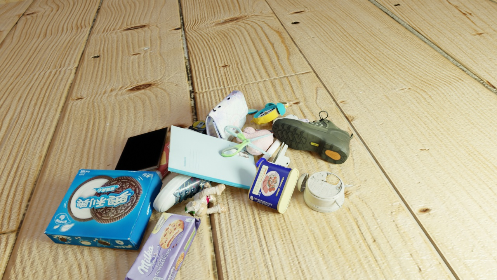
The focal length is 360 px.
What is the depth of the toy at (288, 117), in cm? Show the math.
Edges: (272, 122), (309, 120)
Actual size parallel to the image plane ≈ 11.7 cm
Size in pixels = sqrt((309 - 272)^2 + (122 - 120)^2) = 37 px
Depth = focal length * actual size / size in pixels = 360 * 11.7 / 37 = 113.8 cm
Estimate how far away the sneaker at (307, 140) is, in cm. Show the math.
Edges: (272, 123), (349, 152)
Actual size parallel to the image plane ≈ 24.2 cm
Size in pixels = sqrt((349 - 272)^2 + (152 - 123)^2) = 82 px
Depth = focal length * actual size / size in pixels = 360 * 24.2 / 82 = 106.2 cm
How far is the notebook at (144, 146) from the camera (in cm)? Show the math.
Edges: (115, 169), (167, 128)
Actual size parallel to the image plane ≈ 20.2 cm
Size in pixels = sqrt((167 - 115)^2 + (169 - 128)^2) = 66 px
Depth = focal length * actual size / size in pixels = 360 * 20.2 / 66 = 110.2 cm
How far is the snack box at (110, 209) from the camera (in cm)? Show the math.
Edges: (44, 232), (159, 174)
Actual size parallel to the image plane ≈ 33.0 cm
Size in pixels = sqrt((159 - 44)^2 + (232 - 174)^2) = 129 px
Depth = focal length * actual size / size in pixels = 360 * 33.0 / 129 = 92.1 cm
